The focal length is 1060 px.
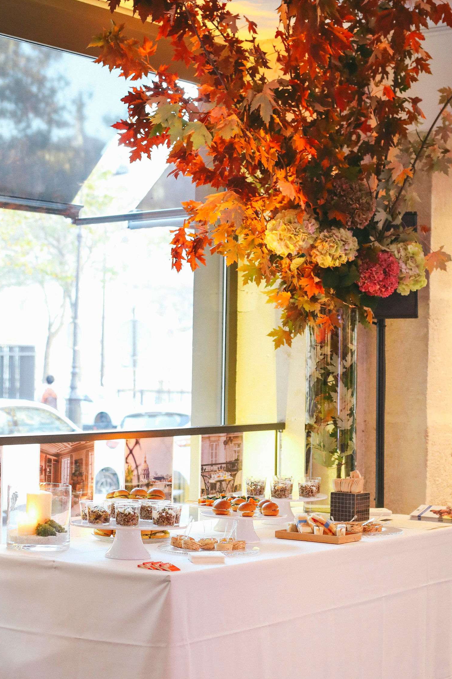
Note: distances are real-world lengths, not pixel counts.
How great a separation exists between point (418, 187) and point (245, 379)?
1170 millimetres

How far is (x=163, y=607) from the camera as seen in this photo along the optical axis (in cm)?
266

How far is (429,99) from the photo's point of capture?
15.5 ft

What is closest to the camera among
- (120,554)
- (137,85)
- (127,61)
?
(120,554)

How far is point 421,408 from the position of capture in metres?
4.71

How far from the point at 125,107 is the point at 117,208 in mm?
399

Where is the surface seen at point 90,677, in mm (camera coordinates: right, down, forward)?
(-355, 885, 2748)

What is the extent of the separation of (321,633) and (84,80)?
2.28 m

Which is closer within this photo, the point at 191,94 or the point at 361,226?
the point at 361,226

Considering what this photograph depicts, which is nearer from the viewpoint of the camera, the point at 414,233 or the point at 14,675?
the point at 14,675

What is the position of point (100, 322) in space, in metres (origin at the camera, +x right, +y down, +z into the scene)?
(-0.50, -0.07, 4.24)

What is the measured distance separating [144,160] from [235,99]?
90cm

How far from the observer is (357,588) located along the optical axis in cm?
327

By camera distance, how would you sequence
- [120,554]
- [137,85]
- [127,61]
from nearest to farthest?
[120,554] < [127,61] < [137,85]

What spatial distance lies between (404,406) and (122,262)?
56.5 inches

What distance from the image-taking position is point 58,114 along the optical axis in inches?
160

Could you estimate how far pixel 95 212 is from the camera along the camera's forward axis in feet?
13.8

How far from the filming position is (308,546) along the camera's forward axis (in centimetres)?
320

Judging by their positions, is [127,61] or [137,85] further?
[137,85]

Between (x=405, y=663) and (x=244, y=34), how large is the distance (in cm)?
260

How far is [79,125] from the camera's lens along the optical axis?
4.14 metres

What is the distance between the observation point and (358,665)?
10.7 ft

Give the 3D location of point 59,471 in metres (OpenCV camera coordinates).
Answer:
(-0.63, 0.49, 3.96)
